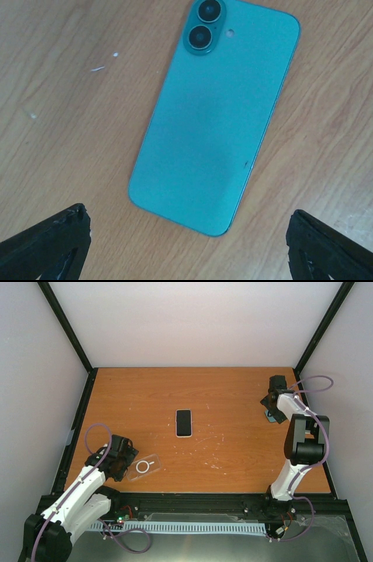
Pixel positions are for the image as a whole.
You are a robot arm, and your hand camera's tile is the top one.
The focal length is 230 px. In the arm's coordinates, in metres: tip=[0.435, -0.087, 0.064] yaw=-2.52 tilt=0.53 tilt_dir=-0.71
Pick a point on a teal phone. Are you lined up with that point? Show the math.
Teal phone: at (213, 117)
Spot straight below the gripper: (201, 192)
Error right in the picture ≈ 0.009 m
Error up in the picture ≈ 0.048 m
Picture right, in the arm's axes = (cos(yaw), sin(yaw)) = (cos(-2.52), sin(-2.52)) = (-0.813, -0.582)
Picture up, in the arm's axes = (-sin(yaw), cos(yaw)) = (0.582, -0.813)
Move = error right * picture right + error up * picture up = 0.009 * (-0.813, -0.582) + 0.048 * (0.582, -0.813) = (0.021, -0.044) m
Goal = tip + move = (0.435, -0.087) + (0.021, -0.044) = (0.456, -0.131) m
Distance to move = sqrt(0.021^2 + (-0.044)^2) = 0.049 m
Lined up (within 0.02 m)? 0.049 >= 0.02, so no
